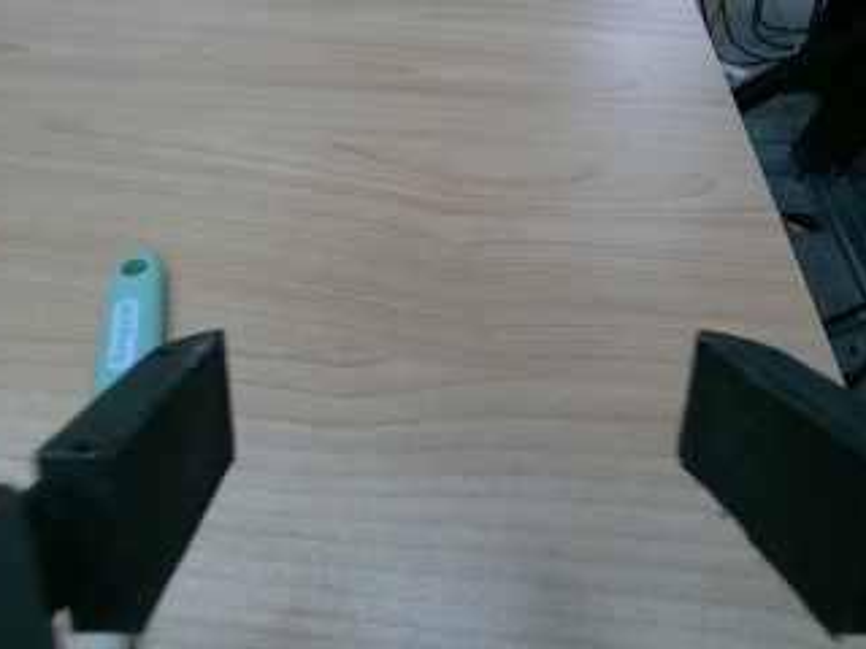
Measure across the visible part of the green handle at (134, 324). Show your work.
Actual span ≈ 1.7 cm
Endpoints: (101, 320), (160, 328)
Span in the image = √((160 - 101)² + (328 - 320)²) = 60 px
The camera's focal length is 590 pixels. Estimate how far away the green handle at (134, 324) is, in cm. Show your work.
Depth = focal length · actual span / span in the image = 590 · 1.7 / 60 = 16.7 cm
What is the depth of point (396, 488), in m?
0.143
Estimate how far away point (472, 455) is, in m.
0.148
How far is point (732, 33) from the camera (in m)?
1.263
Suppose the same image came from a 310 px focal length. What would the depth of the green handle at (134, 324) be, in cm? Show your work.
Depth = focal length · actual span / span in the image = 310 · 1.7 / 60 = 8.8 cm
